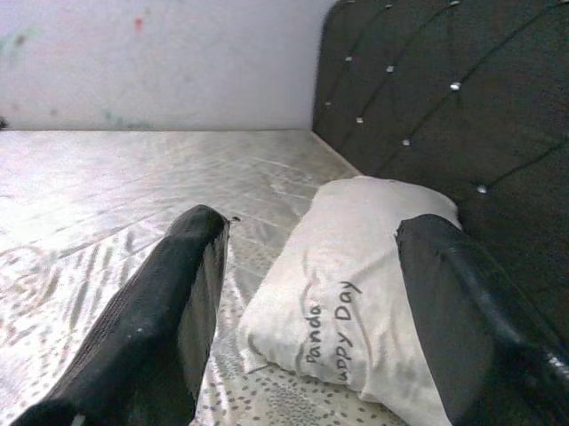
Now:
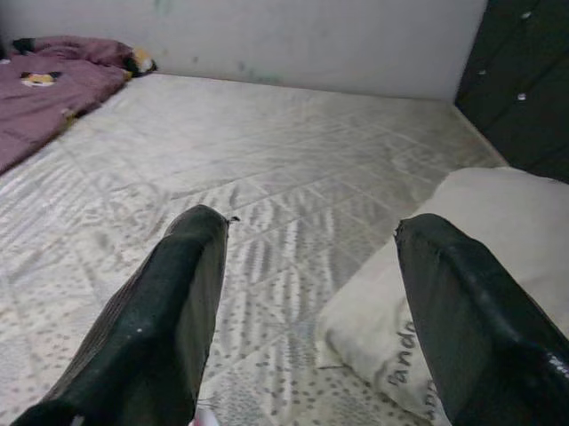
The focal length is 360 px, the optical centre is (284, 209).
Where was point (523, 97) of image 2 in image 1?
[360, 120]
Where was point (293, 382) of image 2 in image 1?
[228, 392]
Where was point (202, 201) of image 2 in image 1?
[96, 252]
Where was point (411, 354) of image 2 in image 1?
[319, 332]
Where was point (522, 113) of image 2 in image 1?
[363, 132]
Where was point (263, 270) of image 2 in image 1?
hidden
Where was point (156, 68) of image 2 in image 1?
[5, 125]
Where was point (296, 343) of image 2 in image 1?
[222, 358]
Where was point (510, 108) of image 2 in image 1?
[354, 130]
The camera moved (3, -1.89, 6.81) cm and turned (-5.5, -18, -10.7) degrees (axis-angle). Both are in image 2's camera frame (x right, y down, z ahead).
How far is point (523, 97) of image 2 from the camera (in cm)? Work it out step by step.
Match in image 1: (360, 120)
Lens distortion: small
Without the rotation = (360, 120) rotated by (5.5, 18, 10.7) degrees = (518, 97)
Parallax in x = 518 - 523 = -5 px, too small to triangulate
Depth ≈ 95.5 cm
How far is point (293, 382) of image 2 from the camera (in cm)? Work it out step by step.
Match in image 1: (228, 392)
Lens distortion: small
Without the rotation = (228, 392) rotated by (5.5, 18, 10.7) degrees = (313, 346)
Parallax in y = 346 - 382 = -36 px
Pixels from centre = 346 - 209 = 137 px
Depth = (focal length × move down - pixels from centre × move ahead) / parallax = (360 × (-1.89) - 137 × 6.81) / (-36) = (-680.4 - 932.97) / (-36) = -1613.37 / (-36) = 44.8 cm
